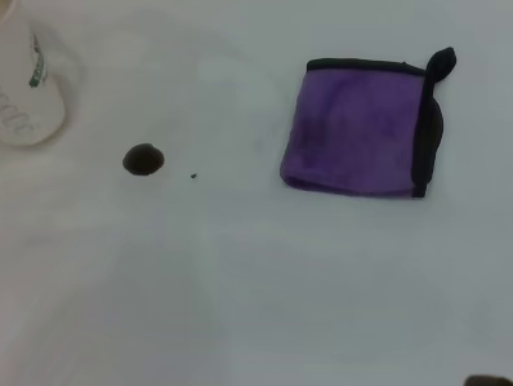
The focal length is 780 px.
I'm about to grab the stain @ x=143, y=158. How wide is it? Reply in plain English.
It's about 2.8 cm across.
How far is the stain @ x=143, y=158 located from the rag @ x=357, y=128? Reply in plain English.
Close to 16.6 cm.
